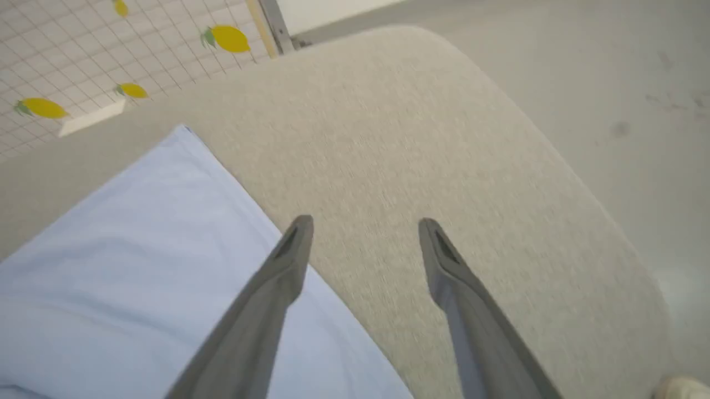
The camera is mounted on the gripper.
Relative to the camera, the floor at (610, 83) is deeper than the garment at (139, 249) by 19 in.
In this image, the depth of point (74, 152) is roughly 13 in.
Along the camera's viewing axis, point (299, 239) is 4 in out.
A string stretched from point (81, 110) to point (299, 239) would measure 43 in.
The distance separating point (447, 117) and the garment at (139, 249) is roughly 13 in.
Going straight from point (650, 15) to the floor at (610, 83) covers 16 in.
